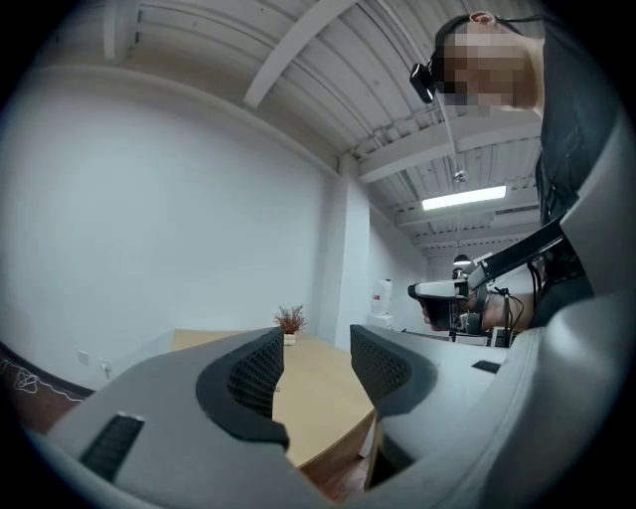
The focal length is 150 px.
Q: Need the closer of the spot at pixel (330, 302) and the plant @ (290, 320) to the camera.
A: the plant @ (290, 320)
